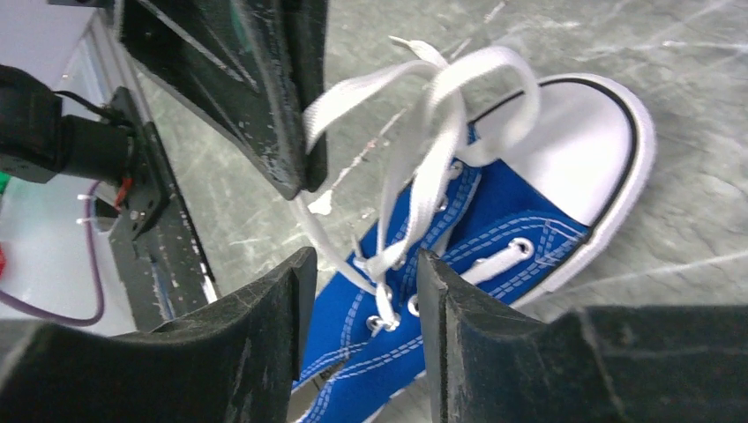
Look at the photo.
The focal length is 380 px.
Operator: Please report the distance between the lens and the shoe. In inches, please. Tell me briefly.
Robot: 6.3 in or so.
Operator: Is it a move to the right to line the TCP up with the shoe?
Robot: yes
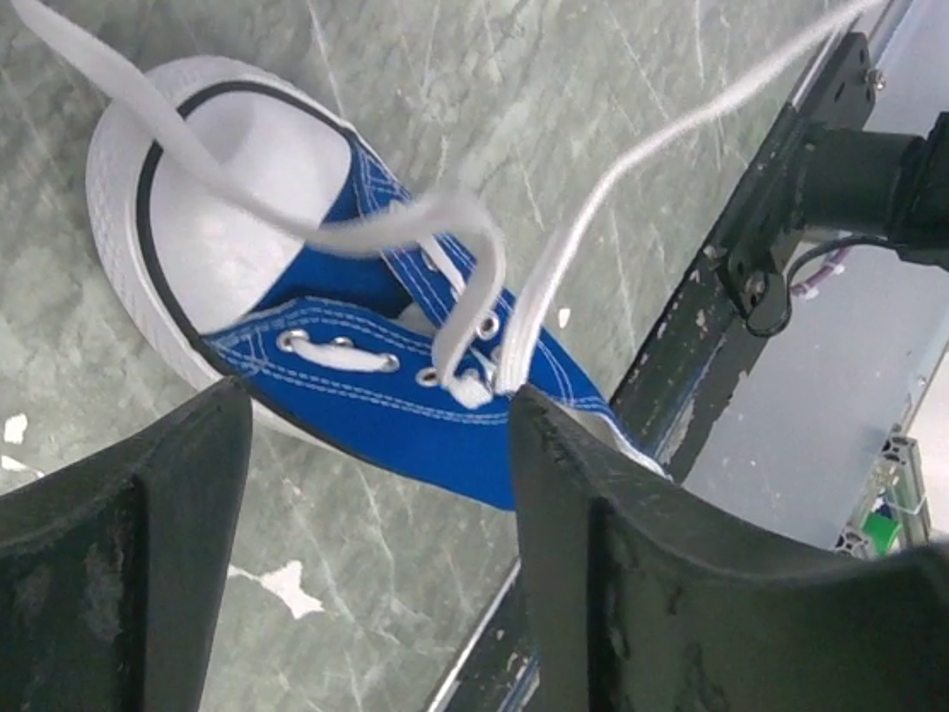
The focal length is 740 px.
Operator: Please report the distance between the lens and the blue shoe. In inches, please. Tell me briefly.
Robot: 8.2 in or so.
Operator: Is it a move to the right to line the TCP up with the blue shoe?
Robot: no
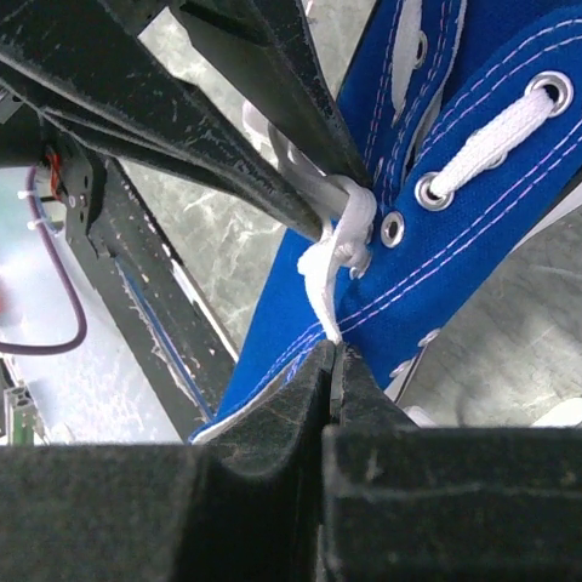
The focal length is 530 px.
Operator: Please report the distance between the lens and the shoe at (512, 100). In inches, please. Tell me briefly.
Robot: 4.5 in or so.
Operator: Is it a move to the right to line the TCP up with the shoe?
Robot: yes
